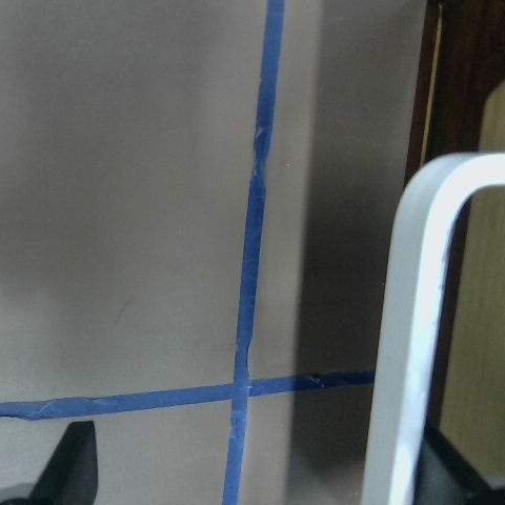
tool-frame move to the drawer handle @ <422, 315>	Right: 2 inches / up: 2 inches / back: 0 inches.
